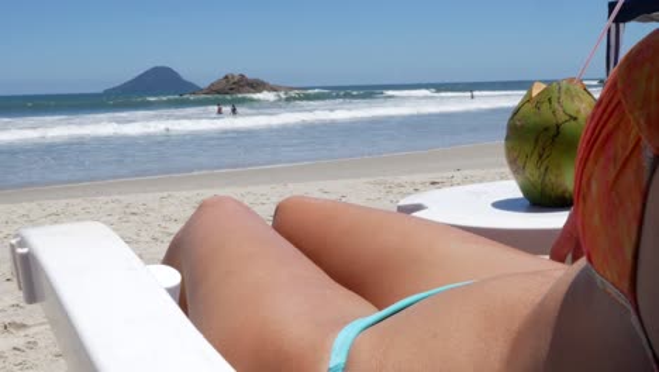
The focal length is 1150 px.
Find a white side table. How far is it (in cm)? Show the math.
Pixel: (490, 213)
Endpoints: (400, 200), (561, 227)
Size in the image = sqrt((561 - 400)**2 + (227 - 200)**2) = 163 px
Real size ~ 27.6 cm
Depth = focal length * real size / size in the image = 1150 * 27.6 / 163 = 194.7 cm
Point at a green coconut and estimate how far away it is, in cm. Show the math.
Pixel: (548, 140)
Endpoints: (535, 205), (561, 81)
Size in the image = sqrt((561 - 535)**2 + (205 - 81)**2) = 127 px
Real size ~ 21.5 cm
Depth = focal length * real size / size in the image = 1150 * 21.5 / 127 = 194.7 cm
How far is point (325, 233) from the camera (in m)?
1.428
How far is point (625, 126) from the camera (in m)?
0.979
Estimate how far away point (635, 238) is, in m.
0.969
